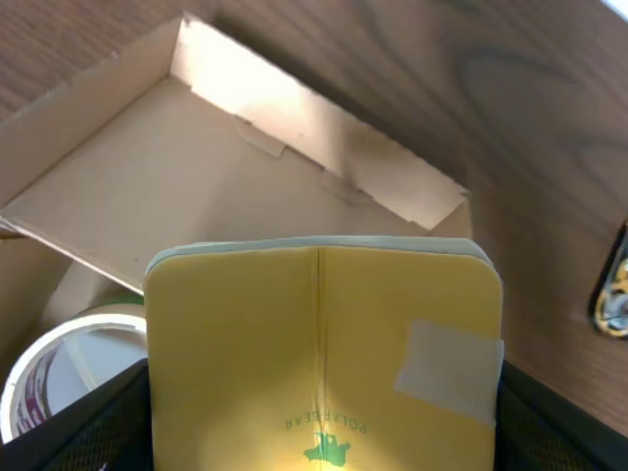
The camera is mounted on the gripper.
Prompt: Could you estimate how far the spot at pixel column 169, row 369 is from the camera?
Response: about 3.3 inches

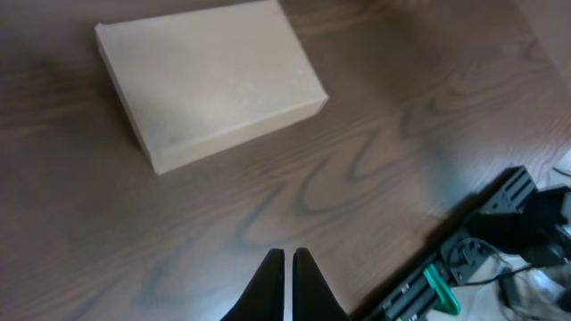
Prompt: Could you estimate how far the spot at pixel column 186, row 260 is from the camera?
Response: about 13.2 inches

